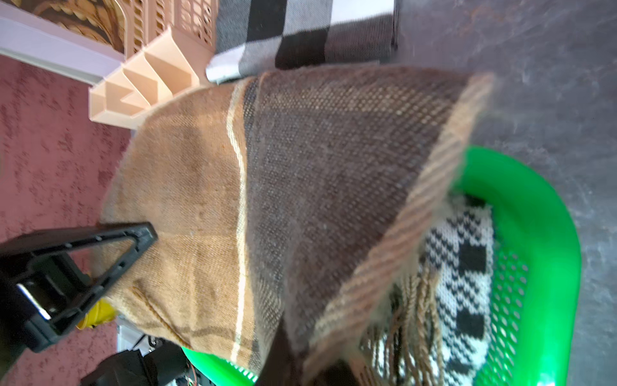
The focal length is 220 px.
Along the viewing direction, how far away is the spot at (457, 331) in centimetres? A rough figure will do. Tell me briefly. Answer: Roughly 16 centimeters from the viewpoint.
Estimate, in the real 3D scene, the distance from the spot at (447, 31) to the spot at (457, 331). Report lengths in centimetres. A rough figure will do. Tell me briefly. Answer: Somewhere around 28 centimeters.
Camera-to-spot at (440, 260) range in centimetres? A rough figure will do. Tell me briefly. Answer: 16 centimeters from the camera.
Estimate the distance from the camera to the spot at (447, 31). Report lengths in centimetres. A rough figure will do. Tell me briefly. Answer: The depth is 24 centimeters.
Work out how far the spot at (150, 146) is from the camera's viewpoint. Report lengths in centimetres. A rough figure will do. Tell me briefly. Answer: Looks like 19 centimeters.
Would you say the spot at (219, 115) lies more than 21 centimeters from where the camera is? Answer: no
Please compute the straight-line distance between the spot at (307, 349) and the spot at (150, 146). Report lengths in centimetres. A rough figure will do. Tell me briefly. Answer: It's about 20 centimeters.
What distance is the spot at (307, 349) from the camera at in centimetres? A rough figure will do. Tell me briefly. Answer: It's about 6 centimeters away.
